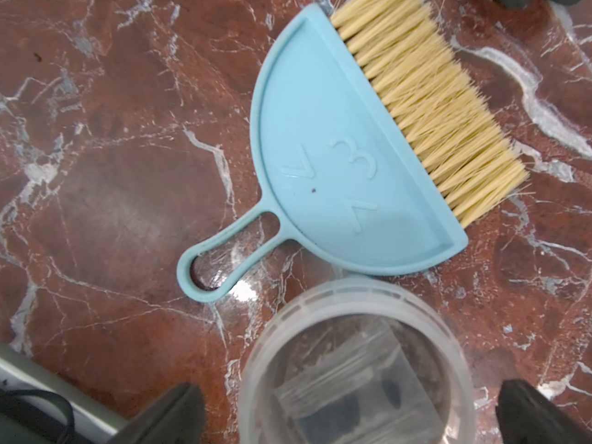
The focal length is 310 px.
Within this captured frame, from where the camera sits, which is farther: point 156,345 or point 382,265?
point 156,345

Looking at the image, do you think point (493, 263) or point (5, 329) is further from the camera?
point (5, 329)

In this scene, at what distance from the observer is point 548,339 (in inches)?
5.28

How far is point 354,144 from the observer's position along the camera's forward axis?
0.446 feet

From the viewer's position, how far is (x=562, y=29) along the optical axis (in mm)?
125

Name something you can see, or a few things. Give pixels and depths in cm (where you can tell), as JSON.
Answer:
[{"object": "blue hand brush", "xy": [340, 162], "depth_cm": 13.8}, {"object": "clear-lidded seed container", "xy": [387, 340]}]

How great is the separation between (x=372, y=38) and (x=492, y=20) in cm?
5.9

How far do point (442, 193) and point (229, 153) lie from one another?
0.10 metres

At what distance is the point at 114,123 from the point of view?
158 mm

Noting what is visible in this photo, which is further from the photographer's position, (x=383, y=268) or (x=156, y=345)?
(x=156, y=345)

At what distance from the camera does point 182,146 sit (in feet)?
0.51

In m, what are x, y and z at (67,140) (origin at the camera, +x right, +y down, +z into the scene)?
(-0.101, -0.035, 0.161)

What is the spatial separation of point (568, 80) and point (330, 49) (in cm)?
11.3

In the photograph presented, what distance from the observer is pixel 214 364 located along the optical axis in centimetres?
15.8

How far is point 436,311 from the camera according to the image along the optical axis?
5.55 inches

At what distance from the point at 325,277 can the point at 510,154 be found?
3.92 inches

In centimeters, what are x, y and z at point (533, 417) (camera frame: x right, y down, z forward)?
(6.0, 4.6, 6.8)

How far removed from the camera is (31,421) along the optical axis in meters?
0.16
